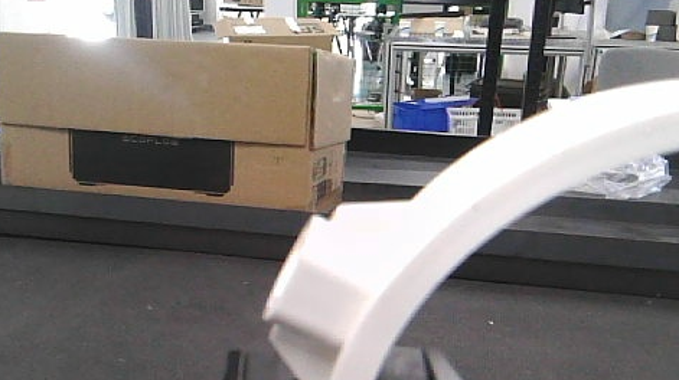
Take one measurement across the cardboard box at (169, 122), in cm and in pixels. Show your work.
Physical span ≈ 20.9 cm
Opposite edges: (166, 197), (174, 42)
Span in pixels = √((174 - 166)² + (197 - 42)²) = 155 px
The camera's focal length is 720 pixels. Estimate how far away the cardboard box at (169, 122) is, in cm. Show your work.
Depth = focal length · physical span / span in pixels = 720 · 20.9 / 155 = 97.1 cm
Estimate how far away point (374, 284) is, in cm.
8.4
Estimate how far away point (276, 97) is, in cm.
92.2
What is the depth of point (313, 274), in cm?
8.8
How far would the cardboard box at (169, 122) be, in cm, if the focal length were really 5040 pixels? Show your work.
Depth = focal length · physical span / span in pixels = 5040 · 20.9 / 155 = 679.6 cm
